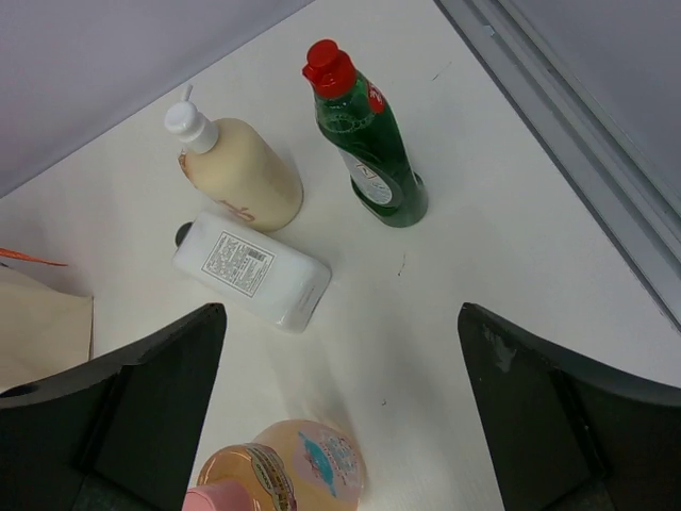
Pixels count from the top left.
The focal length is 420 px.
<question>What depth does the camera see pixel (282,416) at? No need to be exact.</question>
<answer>Seen from the camera, pixel (282,416) lies at a depth of 40 cm.</answer>
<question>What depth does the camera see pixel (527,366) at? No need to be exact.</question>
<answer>Seen from the camera, pixel (527,366) lies at a depth of 9 cm.</answer>
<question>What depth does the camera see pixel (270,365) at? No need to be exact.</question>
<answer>Seen from the camera, pixel (270,365) lies at a depth of 43 cm.</answer>
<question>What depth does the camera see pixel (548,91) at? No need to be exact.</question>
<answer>Seen from the camera, pixel (548,91) lies at a depth of 43 cm.</answer>
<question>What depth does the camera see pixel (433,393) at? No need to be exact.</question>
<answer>Seen from the camera, pixel (433,393) lies at a depth of 37 cm.</answer>
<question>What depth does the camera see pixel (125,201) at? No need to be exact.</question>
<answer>Seen from the camera, pixel (125,201) lies at a depth of 57 cm.</answer>
